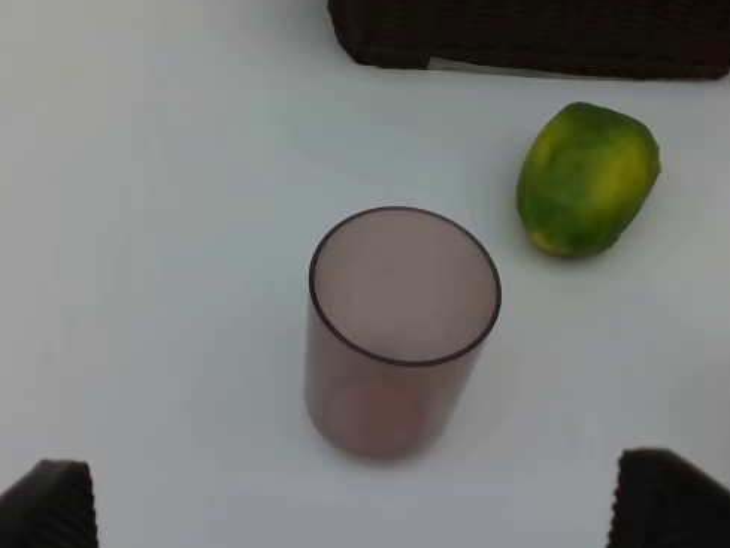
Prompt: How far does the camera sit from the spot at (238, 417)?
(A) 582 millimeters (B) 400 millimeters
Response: (B) 400 millimeters

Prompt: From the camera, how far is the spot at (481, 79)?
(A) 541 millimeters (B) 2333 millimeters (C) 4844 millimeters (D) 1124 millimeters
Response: (A) 541 millimeters

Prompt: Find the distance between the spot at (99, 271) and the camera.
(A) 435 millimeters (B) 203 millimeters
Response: (A) 435 millimeters

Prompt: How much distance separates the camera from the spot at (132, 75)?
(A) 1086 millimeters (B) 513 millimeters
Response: (B) 513 millimeters

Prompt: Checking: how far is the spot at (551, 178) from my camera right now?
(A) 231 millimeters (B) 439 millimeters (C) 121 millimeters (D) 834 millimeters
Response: (B) 439 millimeters

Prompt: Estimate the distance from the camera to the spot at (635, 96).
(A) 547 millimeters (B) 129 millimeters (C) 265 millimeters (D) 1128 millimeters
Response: (A) 547 millimeters

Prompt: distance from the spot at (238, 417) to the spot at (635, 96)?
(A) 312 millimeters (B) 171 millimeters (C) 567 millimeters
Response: (A) 312 millimeters

